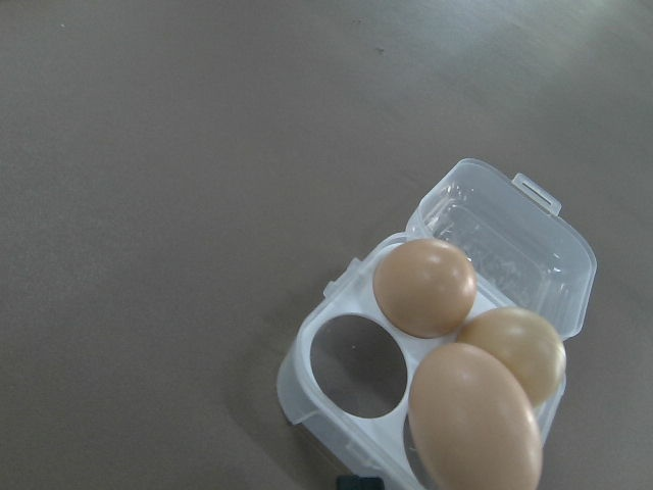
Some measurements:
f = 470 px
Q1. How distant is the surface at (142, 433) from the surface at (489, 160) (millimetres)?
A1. About 298 mm, straight-line.

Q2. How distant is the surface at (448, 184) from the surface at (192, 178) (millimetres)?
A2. About 154 mm, straight-line.

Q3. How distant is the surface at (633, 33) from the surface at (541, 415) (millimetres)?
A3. About 735 mm, straight-line.

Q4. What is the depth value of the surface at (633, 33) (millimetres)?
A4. I'd say 697 mm.

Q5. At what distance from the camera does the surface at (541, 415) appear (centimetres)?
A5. About 19.0 cm.

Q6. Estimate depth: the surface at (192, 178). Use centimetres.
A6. Maybe 25.0 cm.

